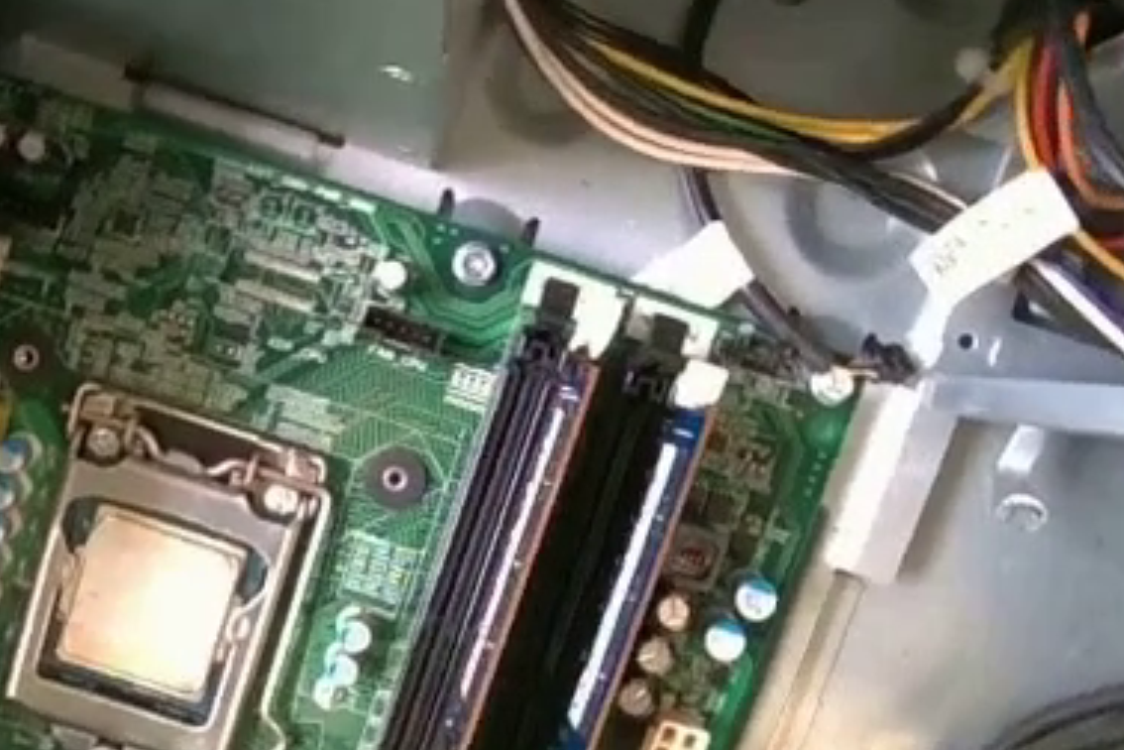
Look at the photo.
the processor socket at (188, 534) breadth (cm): 5.0
